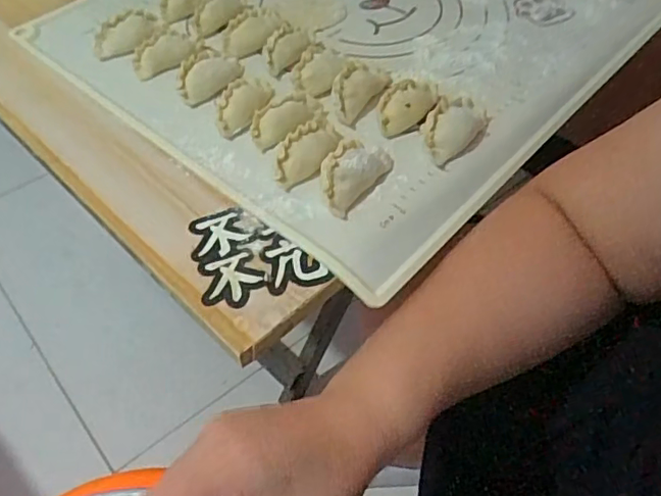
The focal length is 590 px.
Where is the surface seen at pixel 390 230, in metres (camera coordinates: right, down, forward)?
(0.036, -0.011, 0.361)

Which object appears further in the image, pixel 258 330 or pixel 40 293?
pixel 40 293

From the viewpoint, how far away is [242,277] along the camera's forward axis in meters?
0.340

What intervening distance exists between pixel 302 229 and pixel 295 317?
61mm

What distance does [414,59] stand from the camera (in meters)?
0.467

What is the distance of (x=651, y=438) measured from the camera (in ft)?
1.254

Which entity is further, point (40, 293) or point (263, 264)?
point (40, 293)

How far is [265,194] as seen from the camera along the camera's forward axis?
378 mm

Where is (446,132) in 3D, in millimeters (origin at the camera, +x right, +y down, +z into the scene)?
(77, -77, 396)

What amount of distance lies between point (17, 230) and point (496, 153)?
934 millimetres

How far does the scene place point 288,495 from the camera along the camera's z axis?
25.4cm

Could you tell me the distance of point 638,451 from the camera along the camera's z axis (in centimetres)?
38.9

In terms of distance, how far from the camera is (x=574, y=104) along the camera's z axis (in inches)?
17.46

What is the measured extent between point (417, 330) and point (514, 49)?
27.5 cm

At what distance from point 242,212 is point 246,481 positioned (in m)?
0.175

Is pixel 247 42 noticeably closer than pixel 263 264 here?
No

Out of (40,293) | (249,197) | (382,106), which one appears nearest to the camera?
(249,197)

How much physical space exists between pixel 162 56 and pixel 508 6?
0.299 meters

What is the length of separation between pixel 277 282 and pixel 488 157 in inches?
6.79

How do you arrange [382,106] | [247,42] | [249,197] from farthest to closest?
[247,42], [382,106], [249,197]

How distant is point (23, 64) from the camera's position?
18.14 inches

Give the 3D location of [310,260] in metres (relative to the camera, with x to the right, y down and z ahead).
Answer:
(-0.012, 0.007, 0.347)

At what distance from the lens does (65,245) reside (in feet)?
3.349
